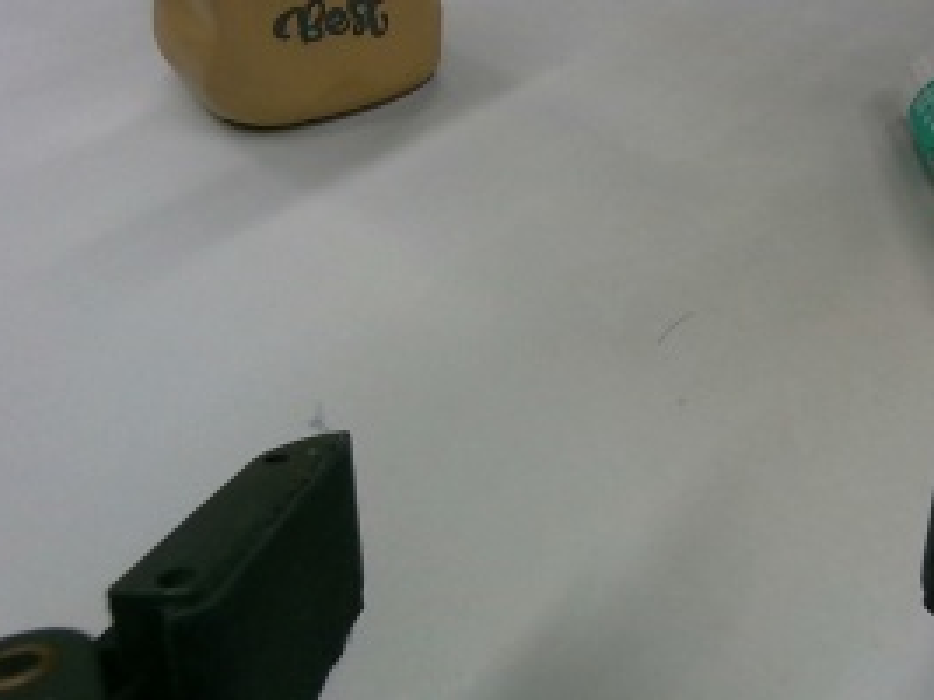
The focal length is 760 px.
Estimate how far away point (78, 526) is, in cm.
15.0
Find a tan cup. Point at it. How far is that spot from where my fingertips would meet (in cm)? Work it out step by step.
Where the fingertips would meet: pixel (653, 463), depth: about 11.2 cm
Tan cup: pixel (281, 61), depth: about 21.0 cm
Forward = object depth - fingertip depth = 21.0 - 11.2 = 9.8 cm
Right of the fingertips: about -9.4 cm
Down from the fingertips: about -10.6 cm
Distance = sqrt(forward^2 + right^2 + down^2) = sqrt(9.8^2 + (-9.4)^2 + (-10.6)^2) = 17.2 cm
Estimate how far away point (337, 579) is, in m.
0.09
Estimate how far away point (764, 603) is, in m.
0.15
